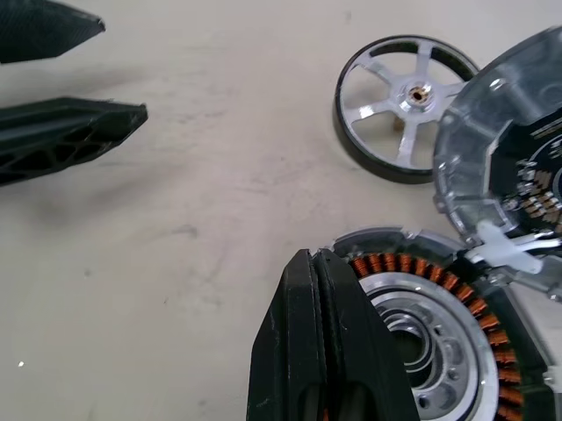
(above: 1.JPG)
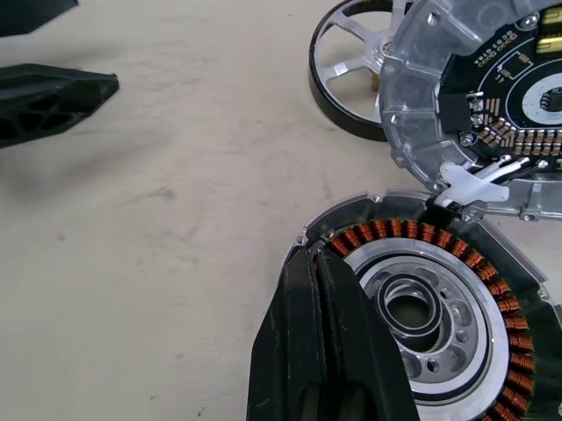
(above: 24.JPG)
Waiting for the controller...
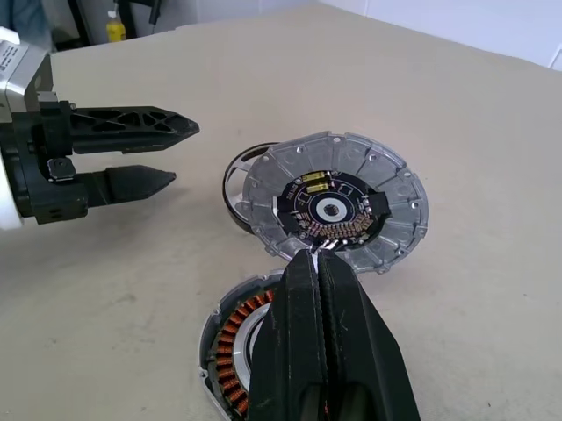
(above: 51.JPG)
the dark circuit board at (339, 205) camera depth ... 15.6 cm
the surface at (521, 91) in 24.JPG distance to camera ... 8.4 cm
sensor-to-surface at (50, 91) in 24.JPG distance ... 13.0 cm
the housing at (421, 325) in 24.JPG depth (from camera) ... 10.4 cm
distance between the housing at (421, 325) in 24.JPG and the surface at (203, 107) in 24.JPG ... 14.6 cm
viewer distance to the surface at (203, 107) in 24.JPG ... 18.5 cm
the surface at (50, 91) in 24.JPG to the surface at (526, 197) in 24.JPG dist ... 16.6 cm
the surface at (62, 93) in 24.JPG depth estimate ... 13.4 cm
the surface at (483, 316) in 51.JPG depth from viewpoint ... 19.5 cm
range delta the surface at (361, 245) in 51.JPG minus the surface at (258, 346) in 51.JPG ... 9.9 cm
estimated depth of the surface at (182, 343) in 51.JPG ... 18.8 cm
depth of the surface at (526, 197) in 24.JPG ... 10.1 cm
